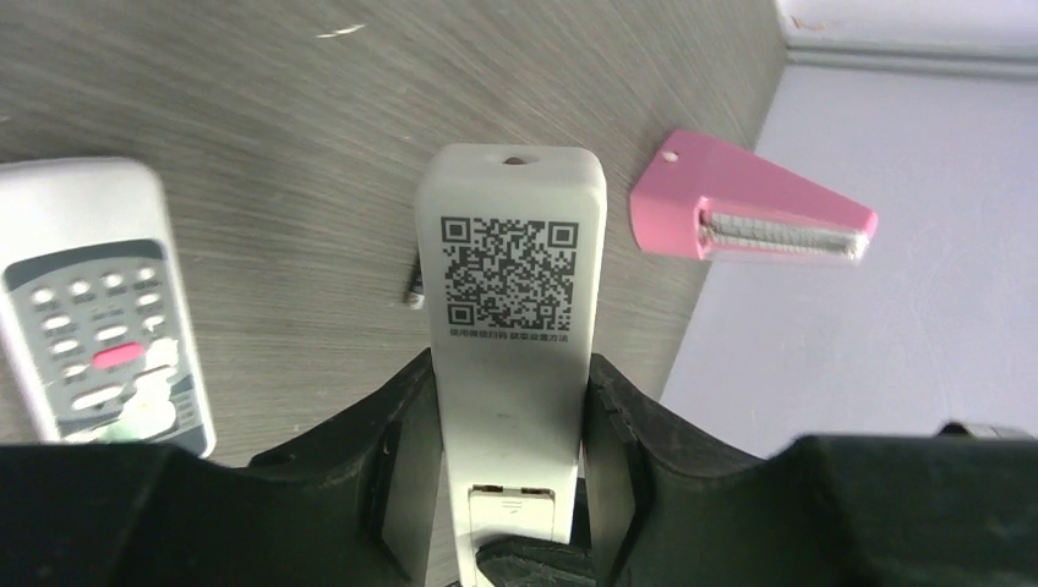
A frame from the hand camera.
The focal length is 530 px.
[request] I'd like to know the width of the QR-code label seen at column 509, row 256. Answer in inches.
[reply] Approx. 1.0 inches.
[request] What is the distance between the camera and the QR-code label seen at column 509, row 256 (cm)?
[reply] Approx. 10.0 centimeters.
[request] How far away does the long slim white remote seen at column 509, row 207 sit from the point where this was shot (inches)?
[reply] Approx. 3.7 inches.
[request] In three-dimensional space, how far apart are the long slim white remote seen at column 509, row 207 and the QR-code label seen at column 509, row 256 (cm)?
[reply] Approx. 1.0 centimeters.
